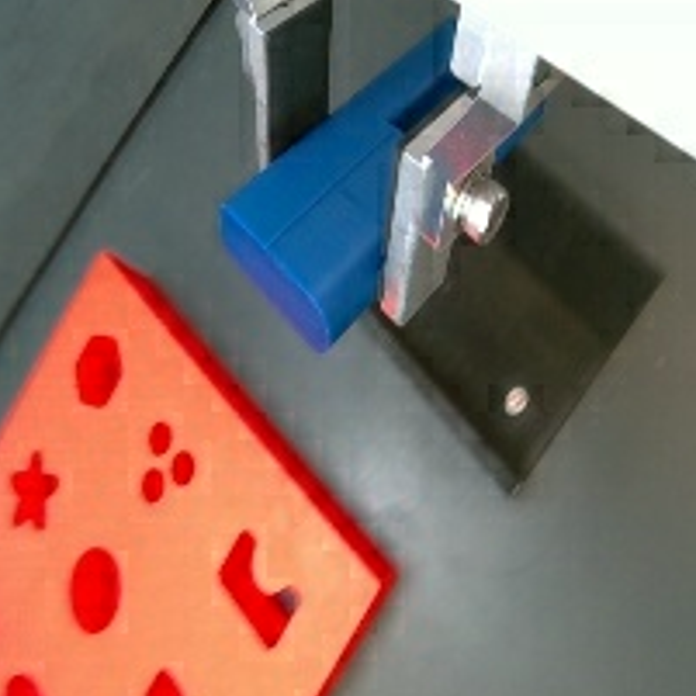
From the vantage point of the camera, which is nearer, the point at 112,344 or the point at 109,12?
the point at 112,344

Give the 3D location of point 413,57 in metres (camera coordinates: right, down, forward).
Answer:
(0.022, -0.073, 0.181)

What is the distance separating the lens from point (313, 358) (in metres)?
0.338

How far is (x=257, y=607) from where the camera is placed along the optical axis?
0.288 metres

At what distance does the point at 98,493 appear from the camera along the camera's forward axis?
1.013 feet

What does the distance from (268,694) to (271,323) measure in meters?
0.163

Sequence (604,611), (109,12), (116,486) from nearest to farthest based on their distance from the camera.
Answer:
(604,611), (116,486), (109,12)

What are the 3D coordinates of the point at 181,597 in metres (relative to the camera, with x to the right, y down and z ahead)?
(-0.089, 0.100, 0.285)

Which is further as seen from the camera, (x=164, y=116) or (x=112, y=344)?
(x=164, y=116)

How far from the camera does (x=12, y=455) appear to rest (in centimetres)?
33.0

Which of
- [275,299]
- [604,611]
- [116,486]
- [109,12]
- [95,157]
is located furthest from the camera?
[95,157]

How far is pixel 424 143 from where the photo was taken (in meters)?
0.113

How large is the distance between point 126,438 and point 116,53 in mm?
216

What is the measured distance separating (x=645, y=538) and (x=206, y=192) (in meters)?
0.308

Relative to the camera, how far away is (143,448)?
0.305 metres

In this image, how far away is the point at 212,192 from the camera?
0.376 metres

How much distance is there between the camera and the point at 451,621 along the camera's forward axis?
11.62 inches

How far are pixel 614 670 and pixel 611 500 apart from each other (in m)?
0.061

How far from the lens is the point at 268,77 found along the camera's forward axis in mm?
136

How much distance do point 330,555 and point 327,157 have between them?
16.4 centimetres

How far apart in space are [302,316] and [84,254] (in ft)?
1.068

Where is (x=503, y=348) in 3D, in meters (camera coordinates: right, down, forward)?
(0.084, 0.000, 0.301)

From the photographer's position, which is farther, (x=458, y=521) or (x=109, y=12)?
(x=109, y=12)
